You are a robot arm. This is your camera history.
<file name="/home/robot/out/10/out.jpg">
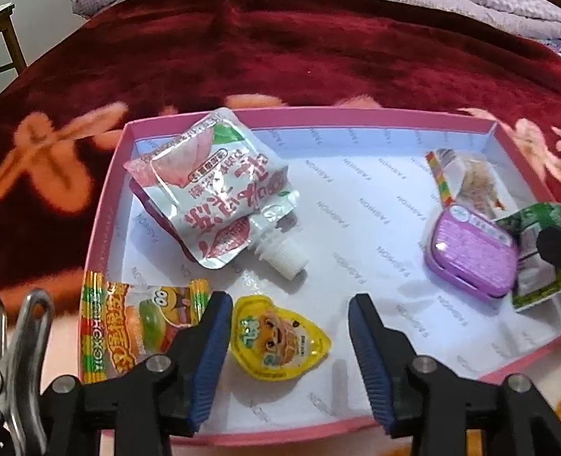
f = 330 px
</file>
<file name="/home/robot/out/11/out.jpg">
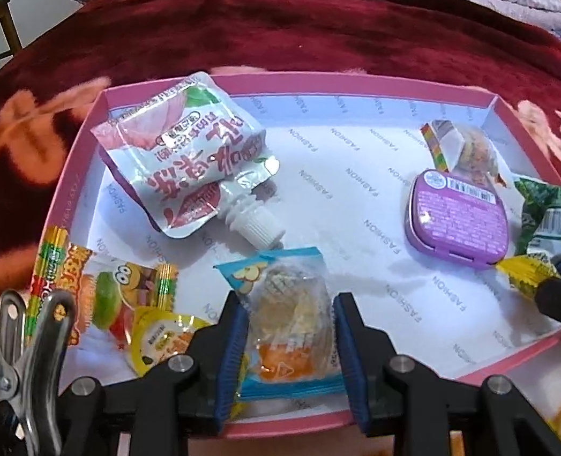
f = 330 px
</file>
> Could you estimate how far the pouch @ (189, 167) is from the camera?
The camera is 0.138 meters from the pouch @ (189, 167).
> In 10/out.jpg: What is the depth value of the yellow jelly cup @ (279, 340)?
0.129 meters.
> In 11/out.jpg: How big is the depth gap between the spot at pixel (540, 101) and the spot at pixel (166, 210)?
0.167 meters more distance.
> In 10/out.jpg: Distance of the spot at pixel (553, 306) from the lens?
The spot at pixel (553, 306) sits about 0.159 meters away.
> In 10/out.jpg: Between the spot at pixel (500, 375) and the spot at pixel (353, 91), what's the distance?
0.269 meters or so.
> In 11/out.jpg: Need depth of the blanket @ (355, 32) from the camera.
It's about 0.356 meters away.
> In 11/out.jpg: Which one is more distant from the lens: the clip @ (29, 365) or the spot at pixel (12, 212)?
The spot at pixel (12, 212) is farther.
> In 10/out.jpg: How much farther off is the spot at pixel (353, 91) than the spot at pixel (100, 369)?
Roughly 0.185 meters farther from the camera.
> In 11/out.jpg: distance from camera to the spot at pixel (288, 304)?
Close to 0.111 meters.
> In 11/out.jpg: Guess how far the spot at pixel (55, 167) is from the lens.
0.171 meters, roughly.
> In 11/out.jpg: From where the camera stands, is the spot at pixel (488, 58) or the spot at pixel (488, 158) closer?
The spot at pixel (488, 158) is closer to the camera.
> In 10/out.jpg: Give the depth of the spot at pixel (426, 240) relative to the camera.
The camera is 0.183 meters from the spot at pixel (426, 240).
